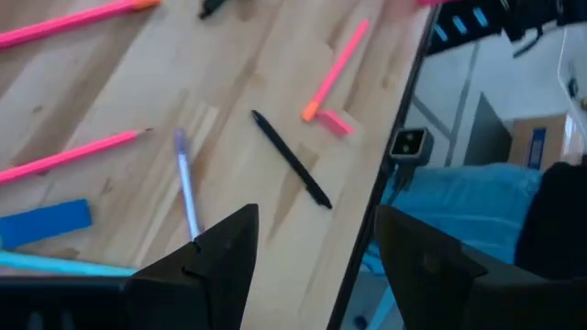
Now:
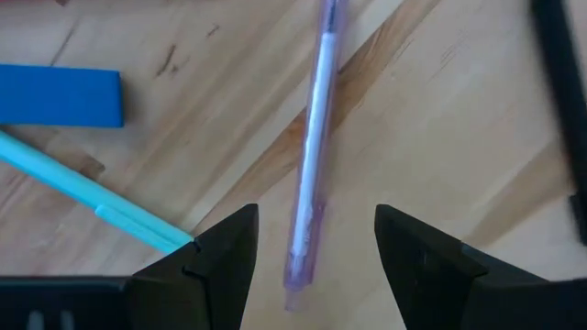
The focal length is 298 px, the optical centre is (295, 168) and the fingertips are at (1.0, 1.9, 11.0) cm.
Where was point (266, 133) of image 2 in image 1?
[165, 204]
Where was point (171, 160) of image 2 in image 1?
[118, 235]
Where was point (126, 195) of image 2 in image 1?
[95, 261]
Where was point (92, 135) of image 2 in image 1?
[68, 236]
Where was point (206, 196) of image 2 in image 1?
[142, 248]
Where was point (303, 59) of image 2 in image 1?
[173, 167]
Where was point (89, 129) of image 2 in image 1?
[68, 233]
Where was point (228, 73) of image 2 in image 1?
[139, 183]
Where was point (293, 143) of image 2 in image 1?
[179, 205]
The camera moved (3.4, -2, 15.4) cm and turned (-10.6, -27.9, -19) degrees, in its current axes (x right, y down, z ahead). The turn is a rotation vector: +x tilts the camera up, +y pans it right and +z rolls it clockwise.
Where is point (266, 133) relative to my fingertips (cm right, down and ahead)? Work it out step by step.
In image 1: (165, 204)
Lens distortion: small
With the camera's turn undone = (165, 204) rotated by (10.6, 27.9, 19) degrees = (320, 130)
Parallax in x = 320 - 266 = 54 px
Pixels from centre = 320 - 295 = 25 px
Depth = (focal length · move right - pixels from centre · move ahead) / parallax = (298 · 3.4 - 25 · 15.4) / 54 = (1013.2 - 385) / 54 = 628.2 / 54 = 11.6 cm
Right of the camera = (x - centre x) · depth / focal length = (266 - 295) · 11.6 / 298 = -1.1 cm
Down from the camera = (y - centre y) · depth / focal length = (133 - 168) · 11.6 / 298 = -1.4 cm
Offset = (right, down, depth) - fingertips = (-1.1, -1.4, 11.6) - (1.0, 1.9, 11.0) = (-2.1, -3.3, 0.6) cm
Between the fingers? no
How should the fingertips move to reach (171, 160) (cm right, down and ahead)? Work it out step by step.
In image 1: (118, 235)
Lens distortion: small
With the camera's turn undone = (118, 235) rotated by (10.6, 27.9, 19) degrees = (278, 144)
Parallax in x = 278 - 171 = 107 px
Pixels from centre = 278 - 295 = -17 px
Depth = (focal length · move right - pixels from centre · move ahead) / parallax = (298 · 3.4 - (-17) · 15.4) / 107 = (1013.2 - (-261.8)) / 107 = 1275 / 107 = 11.9 cm
Right of the camera = (x - centre x) · depth / focal length = (171 - 295) · 11.9 / 298 = -5.0 cm
Down from the camera = (y - centre y) · depth / focal length = (160 - 168) · 11.9 / 298 = -0.3 cm
Offset = (right, down, depth) - fingertips = (-5.0, -0.3, 11.9) - (1.0, 1.9, 11.0) = (-6.0, -2.2, 0.9) cm
Between the fingers? no
